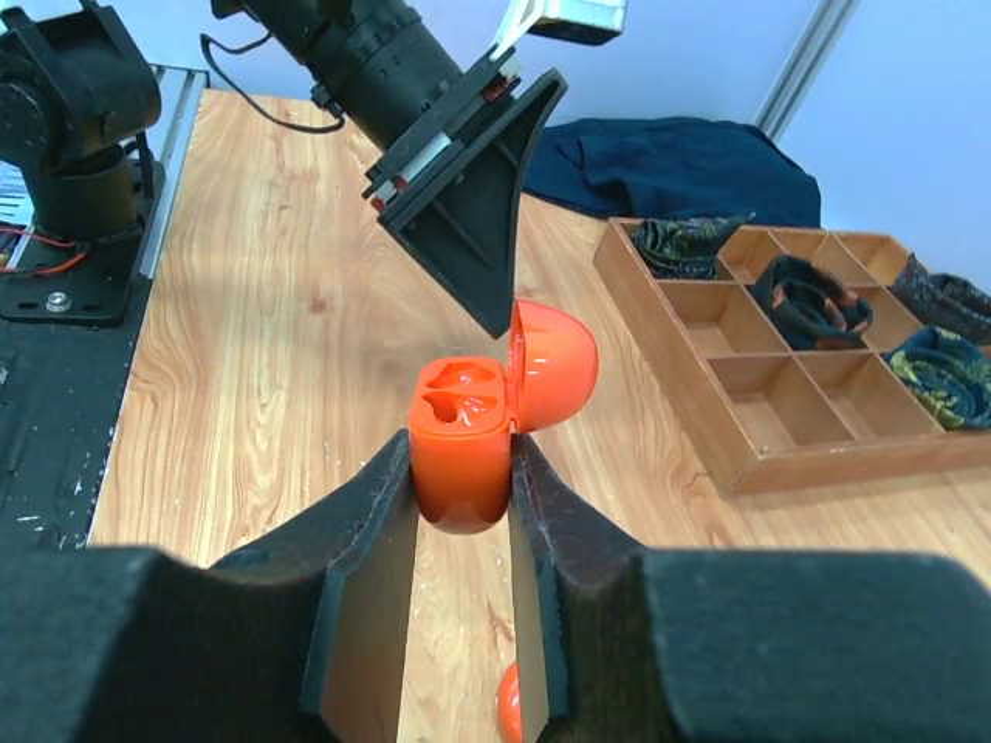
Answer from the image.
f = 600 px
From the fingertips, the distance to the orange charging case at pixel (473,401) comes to 0.031 m.
